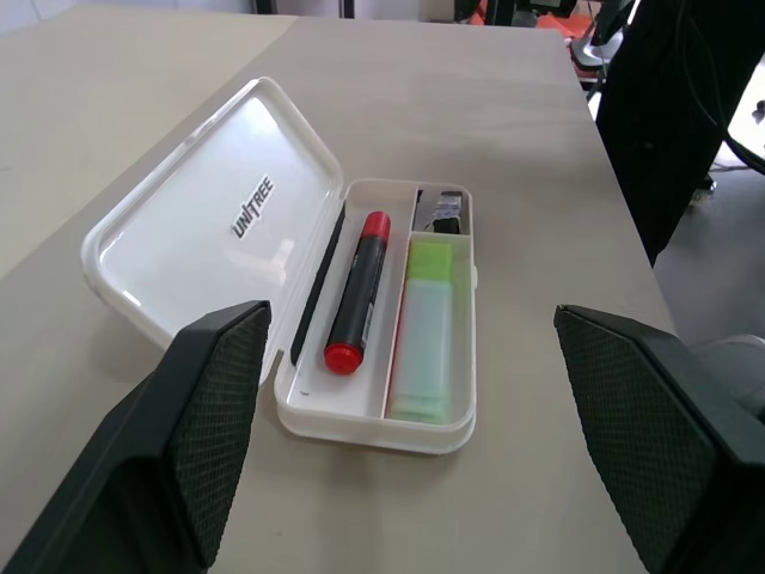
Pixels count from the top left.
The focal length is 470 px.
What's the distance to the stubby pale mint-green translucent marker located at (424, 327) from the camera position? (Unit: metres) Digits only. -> 0.235
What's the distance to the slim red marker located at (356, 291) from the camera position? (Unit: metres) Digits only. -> 0.246
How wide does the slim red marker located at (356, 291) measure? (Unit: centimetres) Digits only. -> 1.7
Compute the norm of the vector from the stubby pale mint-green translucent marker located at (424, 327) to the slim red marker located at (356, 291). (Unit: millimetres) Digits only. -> 40
